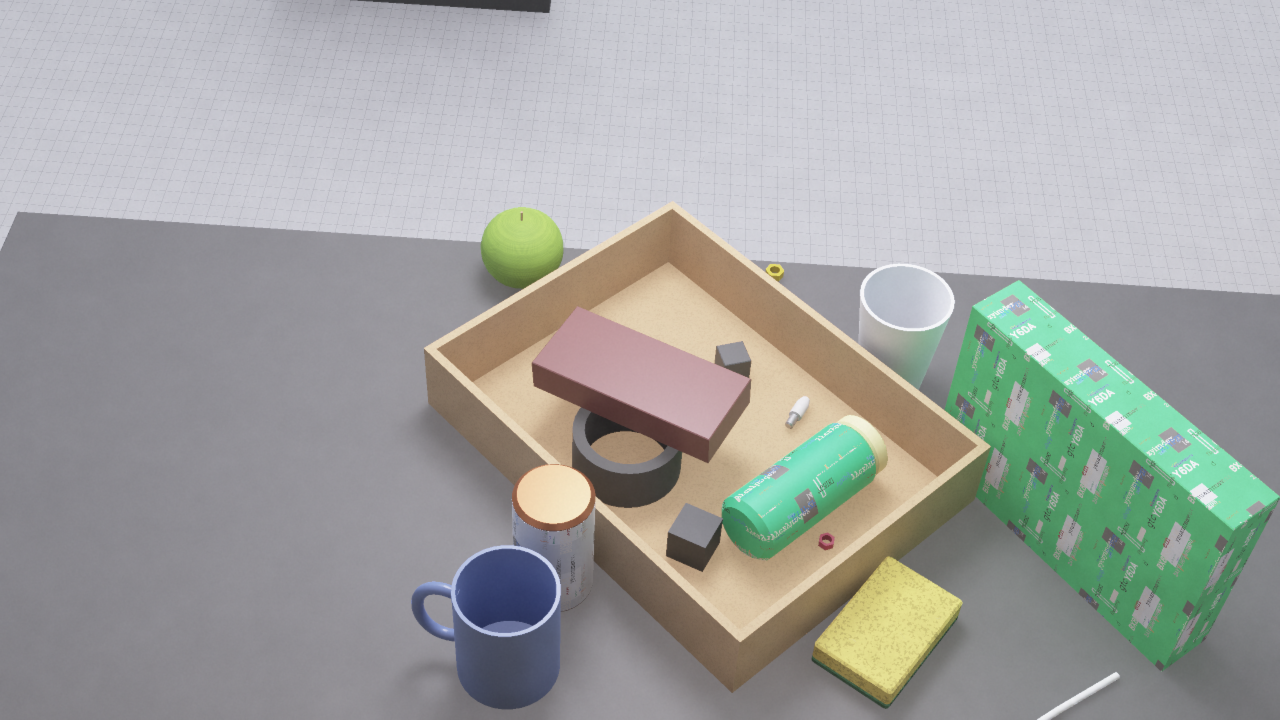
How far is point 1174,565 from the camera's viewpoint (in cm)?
130.4

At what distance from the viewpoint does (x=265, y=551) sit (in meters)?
1.421

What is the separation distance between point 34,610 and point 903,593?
71.3 centimetres

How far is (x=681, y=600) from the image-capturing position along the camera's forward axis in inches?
52.54

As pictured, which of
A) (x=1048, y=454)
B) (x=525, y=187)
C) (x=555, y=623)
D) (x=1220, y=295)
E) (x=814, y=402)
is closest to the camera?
(x=555, y=623)

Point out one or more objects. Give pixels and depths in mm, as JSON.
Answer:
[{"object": "can", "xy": [558, 525], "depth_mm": 1303}, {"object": "sponge", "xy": [886, 632], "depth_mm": 1361}]

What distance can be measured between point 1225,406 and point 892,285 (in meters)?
0.340

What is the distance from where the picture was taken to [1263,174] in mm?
2855

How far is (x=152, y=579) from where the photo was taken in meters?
1.398

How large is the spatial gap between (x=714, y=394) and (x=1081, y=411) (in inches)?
12.14

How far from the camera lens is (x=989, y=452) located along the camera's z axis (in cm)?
144.3

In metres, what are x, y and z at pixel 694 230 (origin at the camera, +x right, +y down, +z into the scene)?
(0.052, -0.124, 1.605)

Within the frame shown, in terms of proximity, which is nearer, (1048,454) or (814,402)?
(1048,454)

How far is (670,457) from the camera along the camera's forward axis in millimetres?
1442

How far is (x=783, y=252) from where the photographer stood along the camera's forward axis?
268.1 cm

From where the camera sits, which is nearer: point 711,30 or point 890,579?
point 890,579

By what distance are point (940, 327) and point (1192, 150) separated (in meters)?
1.605

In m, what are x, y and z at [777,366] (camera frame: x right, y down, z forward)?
(0.130, 0.006, 1.582)
